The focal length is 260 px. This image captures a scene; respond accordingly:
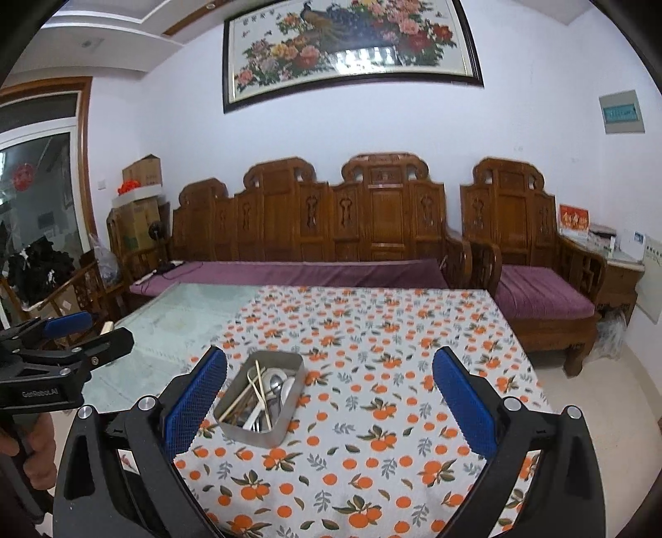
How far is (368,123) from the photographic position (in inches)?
53.01

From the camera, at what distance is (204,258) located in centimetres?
184.3

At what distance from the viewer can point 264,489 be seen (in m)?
0.277

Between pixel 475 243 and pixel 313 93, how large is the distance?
134.2 centimetres

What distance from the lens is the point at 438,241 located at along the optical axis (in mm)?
1382

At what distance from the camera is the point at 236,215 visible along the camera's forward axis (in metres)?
1.720

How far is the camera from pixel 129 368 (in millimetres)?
536

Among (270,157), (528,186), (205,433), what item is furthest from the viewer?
(270,157)

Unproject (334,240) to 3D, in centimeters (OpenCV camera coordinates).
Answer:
(3.1, -23.7, 155.0)

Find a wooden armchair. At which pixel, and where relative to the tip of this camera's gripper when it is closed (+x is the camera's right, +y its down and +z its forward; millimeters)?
(538, 289), offset (986, 13, 779)

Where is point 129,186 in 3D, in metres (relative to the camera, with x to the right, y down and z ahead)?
(-1.737, -0.803, 1.596)

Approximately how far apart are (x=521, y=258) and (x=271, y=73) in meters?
2.062

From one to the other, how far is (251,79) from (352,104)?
789mm

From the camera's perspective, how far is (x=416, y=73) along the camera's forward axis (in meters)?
1.120

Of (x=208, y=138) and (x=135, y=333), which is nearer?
(x=135, y=333)

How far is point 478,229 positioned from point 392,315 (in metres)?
1.000

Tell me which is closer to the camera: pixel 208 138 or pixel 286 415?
pixel 286 415

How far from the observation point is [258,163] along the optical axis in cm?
161.3
